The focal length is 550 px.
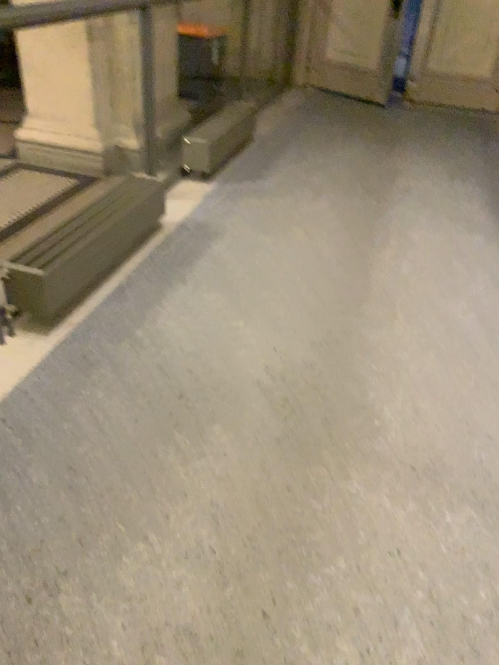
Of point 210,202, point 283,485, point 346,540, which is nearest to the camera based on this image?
point 346,540

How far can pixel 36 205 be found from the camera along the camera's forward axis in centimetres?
371

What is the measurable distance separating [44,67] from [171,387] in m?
2.81

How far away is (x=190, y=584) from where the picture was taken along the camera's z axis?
152cm

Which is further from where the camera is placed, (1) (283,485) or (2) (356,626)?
(1) (283,485)

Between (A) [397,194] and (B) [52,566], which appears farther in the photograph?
(A) [397,194]

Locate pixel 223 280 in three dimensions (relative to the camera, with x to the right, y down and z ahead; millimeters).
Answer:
(-135, -242, 2969)

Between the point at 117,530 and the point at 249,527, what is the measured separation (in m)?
0.40

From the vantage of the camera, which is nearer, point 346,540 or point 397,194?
point 346,540

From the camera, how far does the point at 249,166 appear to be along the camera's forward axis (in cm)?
456

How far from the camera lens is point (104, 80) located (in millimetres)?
3746

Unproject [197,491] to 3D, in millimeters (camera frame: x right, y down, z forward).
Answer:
(-166, 539, 1788)

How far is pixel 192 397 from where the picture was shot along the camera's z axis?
85.4 inches

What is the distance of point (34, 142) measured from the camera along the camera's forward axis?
13.4 feet

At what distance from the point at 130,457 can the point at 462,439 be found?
48.6 inches

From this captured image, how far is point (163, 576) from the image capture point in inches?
60.2

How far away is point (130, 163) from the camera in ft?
13.3

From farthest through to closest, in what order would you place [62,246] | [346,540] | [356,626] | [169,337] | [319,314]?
[62,246], [319,314], [169,337], [346,540], [356,626]

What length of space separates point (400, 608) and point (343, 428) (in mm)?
696

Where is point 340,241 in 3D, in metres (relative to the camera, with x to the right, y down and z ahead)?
(0.59, -0.54, 3.52)

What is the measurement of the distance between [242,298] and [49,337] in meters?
0.96

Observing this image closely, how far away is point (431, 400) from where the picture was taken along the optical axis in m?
2.26

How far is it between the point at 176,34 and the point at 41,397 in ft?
10.4
